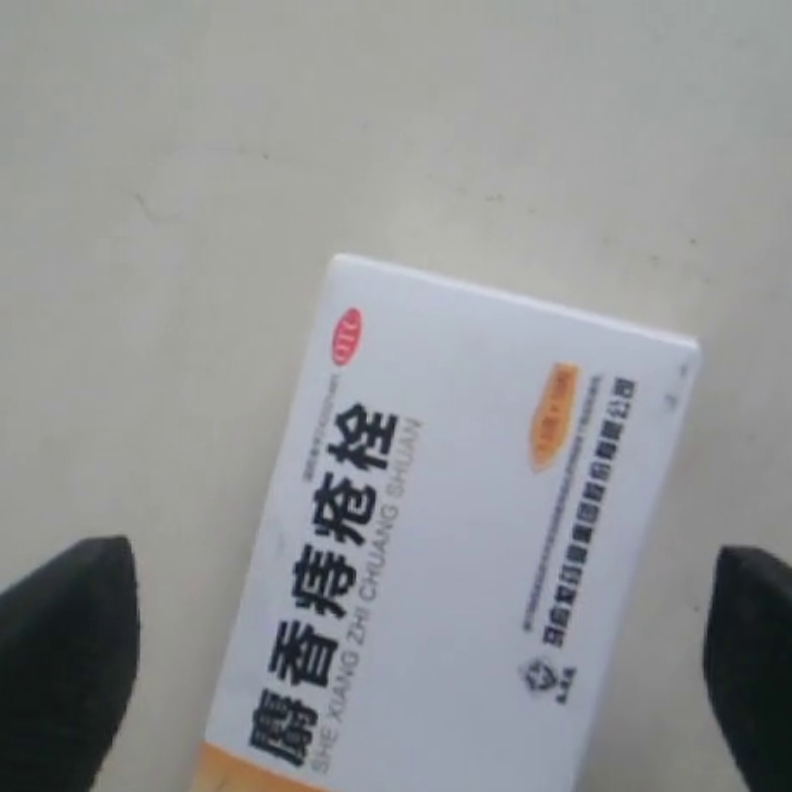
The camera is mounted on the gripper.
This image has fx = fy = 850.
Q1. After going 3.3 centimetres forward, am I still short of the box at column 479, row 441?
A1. No.

